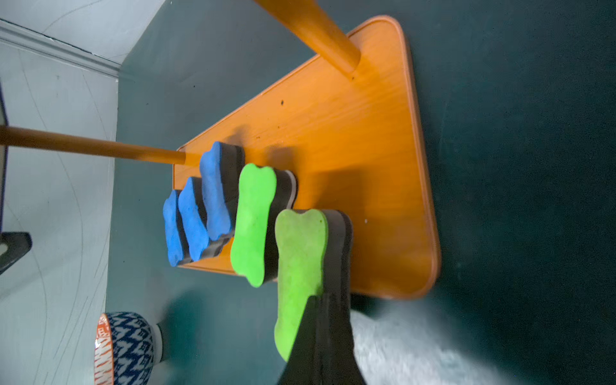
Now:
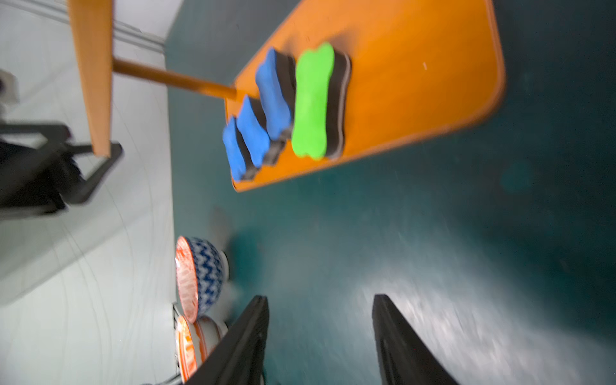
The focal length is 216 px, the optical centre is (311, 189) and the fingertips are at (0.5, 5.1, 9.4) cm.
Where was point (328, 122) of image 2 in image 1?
[267, 250]
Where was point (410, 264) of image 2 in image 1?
out of view
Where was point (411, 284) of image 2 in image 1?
out of view
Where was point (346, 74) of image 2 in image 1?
[291, 196]
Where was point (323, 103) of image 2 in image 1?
[263, 228]
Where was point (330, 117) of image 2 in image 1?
[270, 243]
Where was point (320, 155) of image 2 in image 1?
[258, 284]
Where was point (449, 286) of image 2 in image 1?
out of view
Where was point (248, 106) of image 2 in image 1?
[191, 190]
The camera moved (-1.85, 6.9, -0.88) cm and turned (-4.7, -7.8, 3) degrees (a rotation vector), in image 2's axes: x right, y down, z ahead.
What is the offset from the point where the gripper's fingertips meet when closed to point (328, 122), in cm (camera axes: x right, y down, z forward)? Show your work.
Match in image 1: (267, 250)
Lens distortion: small
Without the rotation = (267, 250) rotated by (4.7, 7.8, -3) degrees = (300, 232)
Disparity in y = 232 − 122 = 110 px
Pixels from centre = 232 − 189 = 43 px
Depth = (focal length × move down − pixels from centre × move ahead) / disparity = (216 × 6.9 − 43 × (-0.88)) / 110 = (1490.4 − (-37.84)) / 110 = 1528.24 / 110 = 13.9 cm
Right of the camera ≈ 1.1 cm
Down from the camera ≈ -4.0 cm
Offset = (right, down, depth) − fingertips = (1.1, -4.0, 13.9) − (0.5, 5.1, 9.4) = (0.6, -9.1, 4.5) cm
If I closed now, would that point be between the fingertips? no
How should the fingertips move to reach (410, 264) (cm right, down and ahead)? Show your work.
Match in image 1: out of view, so can't triangulate
Depth by eye ≈ 13.8 cm
Right of the camera ≈ 6.3 cm
Down from the camera ≈ 4.5 cm
Offset = (right, down, depth) − fingertips = (6.3, 4.5, 13.8) − (0.5, 5.1, 9.4) = (5.8, -0.6, 4.4) cm
If I closed now, would that point be between the fingertips? no
